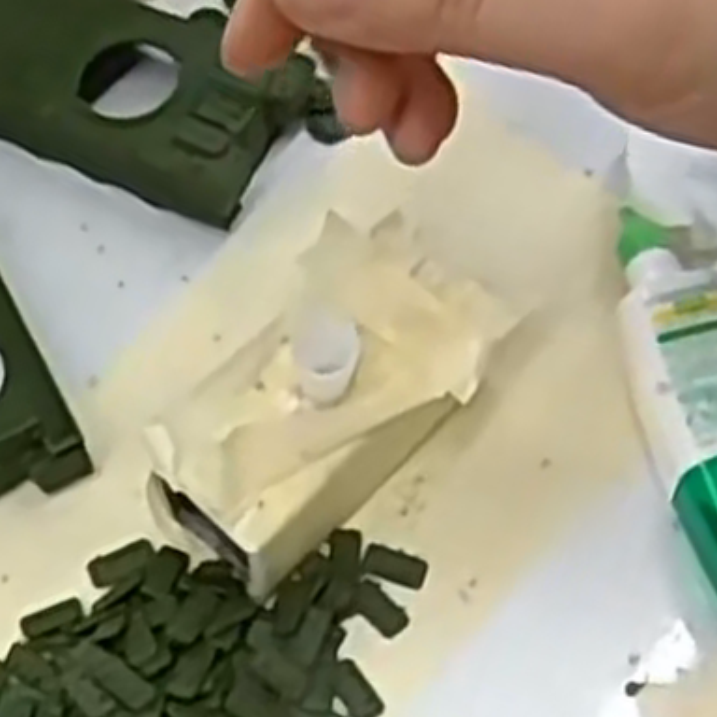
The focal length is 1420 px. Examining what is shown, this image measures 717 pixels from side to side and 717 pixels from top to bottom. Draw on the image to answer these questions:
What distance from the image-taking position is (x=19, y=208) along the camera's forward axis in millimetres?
365

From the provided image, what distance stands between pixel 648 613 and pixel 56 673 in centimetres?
12.9

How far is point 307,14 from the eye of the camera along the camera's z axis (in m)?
0.225

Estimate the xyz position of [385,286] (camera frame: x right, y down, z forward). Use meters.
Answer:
(0.006, -0.016, 0.314)

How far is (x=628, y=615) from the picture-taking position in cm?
31.2

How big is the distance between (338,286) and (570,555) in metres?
0.079

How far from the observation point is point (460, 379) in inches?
11.84

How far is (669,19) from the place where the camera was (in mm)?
221

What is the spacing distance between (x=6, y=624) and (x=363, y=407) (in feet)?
0.309

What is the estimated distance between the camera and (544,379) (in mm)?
340

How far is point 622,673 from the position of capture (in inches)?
12.08

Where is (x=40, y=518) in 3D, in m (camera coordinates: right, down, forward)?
(-0.074, 0.037, 0.322)

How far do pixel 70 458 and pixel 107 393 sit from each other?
0.026m

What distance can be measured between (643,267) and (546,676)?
9.8cm

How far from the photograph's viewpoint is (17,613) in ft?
1.019

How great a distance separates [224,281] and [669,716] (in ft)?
0.479

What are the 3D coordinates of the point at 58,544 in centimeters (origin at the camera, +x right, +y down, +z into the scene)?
(-6.9, 4.3, 32.0)

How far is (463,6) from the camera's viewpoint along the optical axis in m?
0.221
